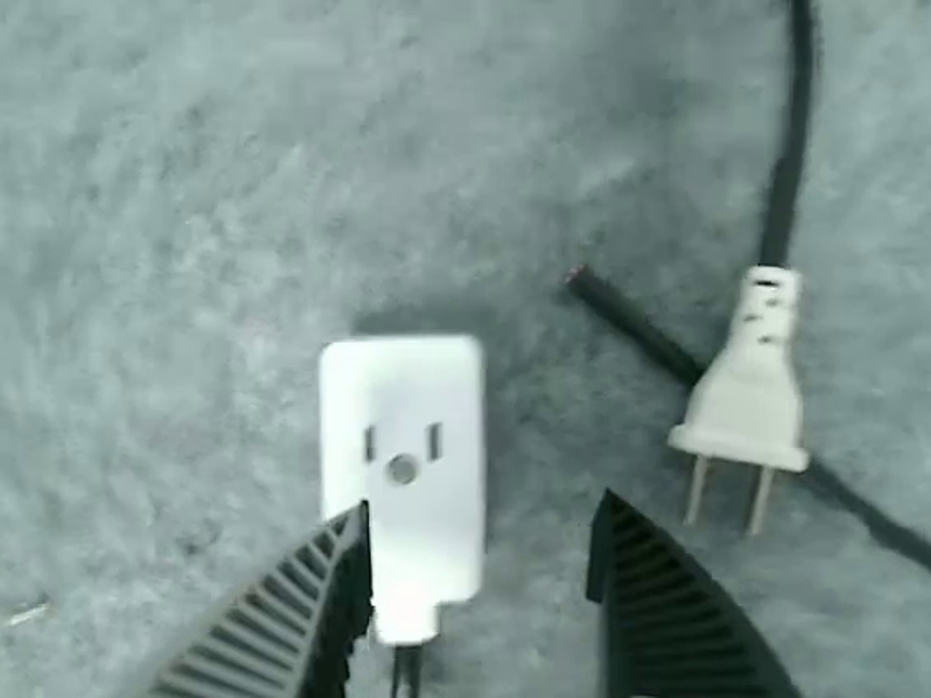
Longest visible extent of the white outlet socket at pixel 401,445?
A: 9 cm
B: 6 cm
B
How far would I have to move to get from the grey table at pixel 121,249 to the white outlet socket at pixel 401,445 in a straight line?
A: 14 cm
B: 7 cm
B
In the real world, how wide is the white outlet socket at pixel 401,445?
3 cm
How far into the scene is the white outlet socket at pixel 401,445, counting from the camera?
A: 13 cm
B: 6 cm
A
